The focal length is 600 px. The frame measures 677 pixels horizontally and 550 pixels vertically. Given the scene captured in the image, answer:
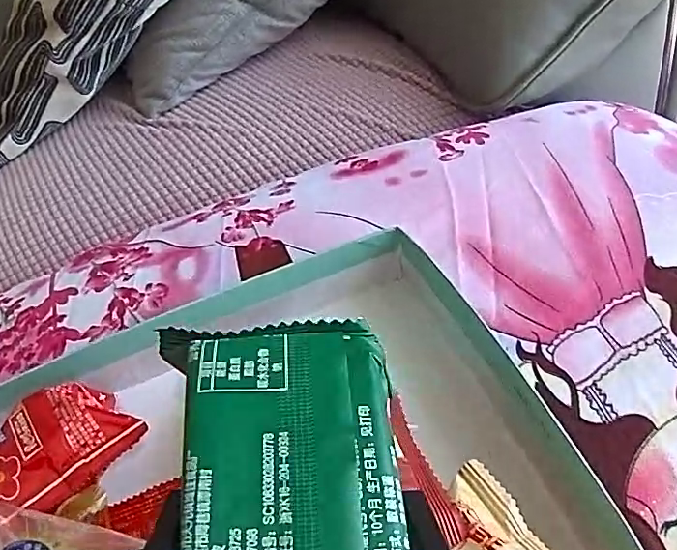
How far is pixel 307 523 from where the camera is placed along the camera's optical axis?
0.094m

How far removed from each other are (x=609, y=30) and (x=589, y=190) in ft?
0.586

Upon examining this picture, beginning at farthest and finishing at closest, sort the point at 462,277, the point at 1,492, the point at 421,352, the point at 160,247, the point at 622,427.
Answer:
the point at 160,247, the point at 462,277, the point at 421,352, the point at 622,427, the point at 1,492

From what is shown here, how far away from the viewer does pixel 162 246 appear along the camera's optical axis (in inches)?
13.53

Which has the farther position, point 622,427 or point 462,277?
point 462,277

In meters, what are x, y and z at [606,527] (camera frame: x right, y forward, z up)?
(0.090, 0.169, -0.079)

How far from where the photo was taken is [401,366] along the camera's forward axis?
25.3 centimetres

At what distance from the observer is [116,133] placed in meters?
0.453

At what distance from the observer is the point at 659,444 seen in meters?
0.204

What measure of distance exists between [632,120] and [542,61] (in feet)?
0.256

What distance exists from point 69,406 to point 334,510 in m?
0.153

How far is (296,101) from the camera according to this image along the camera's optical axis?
0.449 meters

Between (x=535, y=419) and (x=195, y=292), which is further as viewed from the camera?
(x=195, y=292)

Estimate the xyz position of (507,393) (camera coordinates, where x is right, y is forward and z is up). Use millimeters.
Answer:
(66, 221, -45)

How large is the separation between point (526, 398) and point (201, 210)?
0.796ft

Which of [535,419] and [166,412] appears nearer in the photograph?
[535,419]

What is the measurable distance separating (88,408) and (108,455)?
0.83 inches

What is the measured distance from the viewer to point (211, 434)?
0.349 feet

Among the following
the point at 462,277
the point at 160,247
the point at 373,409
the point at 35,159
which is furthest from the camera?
the point at 35,159

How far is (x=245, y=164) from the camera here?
40.4 cm

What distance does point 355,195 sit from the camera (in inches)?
13.64

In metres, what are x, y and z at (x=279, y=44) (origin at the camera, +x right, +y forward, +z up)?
(-0.050, 0.508, 0.209)

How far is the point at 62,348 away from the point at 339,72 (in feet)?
1.005
